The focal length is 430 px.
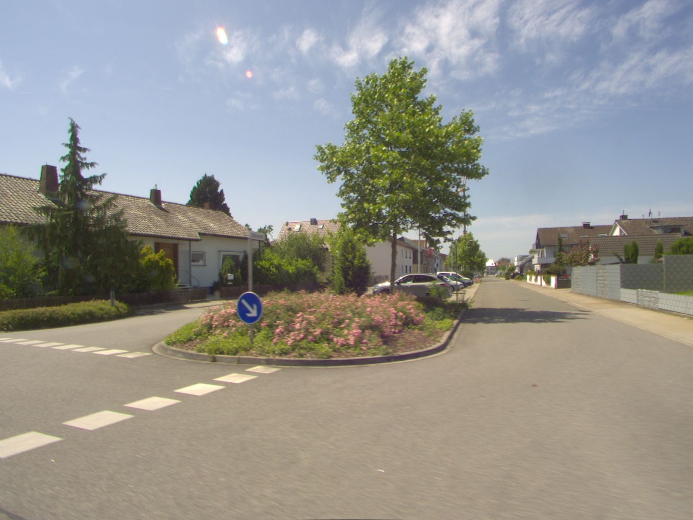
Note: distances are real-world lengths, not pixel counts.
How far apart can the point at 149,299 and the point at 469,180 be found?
16338mm

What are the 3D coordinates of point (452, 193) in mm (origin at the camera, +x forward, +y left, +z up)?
(18945, -4738, 2846)

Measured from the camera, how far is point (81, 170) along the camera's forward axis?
772 inches

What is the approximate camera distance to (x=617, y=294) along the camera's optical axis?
890 inches

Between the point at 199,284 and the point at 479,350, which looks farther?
the point at 199,284

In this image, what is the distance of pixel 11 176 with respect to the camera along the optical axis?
23268 mm

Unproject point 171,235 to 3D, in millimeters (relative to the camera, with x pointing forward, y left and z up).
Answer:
(26194, 10757, 1475)

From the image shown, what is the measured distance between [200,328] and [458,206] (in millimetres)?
10821

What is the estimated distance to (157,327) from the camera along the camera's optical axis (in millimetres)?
13309

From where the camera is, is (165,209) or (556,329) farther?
(165,209)

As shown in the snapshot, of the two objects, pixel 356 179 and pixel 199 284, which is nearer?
pixel 356 179

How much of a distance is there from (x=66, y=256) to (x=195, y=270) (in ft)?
39.4

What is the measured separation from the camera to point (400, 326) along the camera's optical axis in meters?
11.2

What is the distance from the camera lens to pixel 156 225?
26395mm

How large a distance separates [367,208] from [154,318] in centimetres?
922

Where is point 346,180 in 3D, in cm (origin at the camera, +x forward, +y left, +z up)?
(2122, -2, 381)

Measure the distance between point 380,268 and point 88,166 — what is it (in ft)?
175

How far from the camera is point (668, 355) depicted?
8551mm

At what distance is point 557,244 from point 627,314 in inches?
2313

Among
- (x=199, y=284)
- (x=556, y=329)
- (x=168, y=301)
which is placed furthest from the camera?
(x=199, y=284)

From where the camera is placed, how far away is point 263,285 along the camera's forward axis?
3248cm

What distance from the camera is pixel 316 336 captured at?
8.33 m

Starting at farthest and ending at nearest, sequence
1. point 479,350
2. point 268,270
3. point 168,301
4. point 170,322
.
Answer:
point 268,270 > point 168,301 > point 170,322 > point 479,350
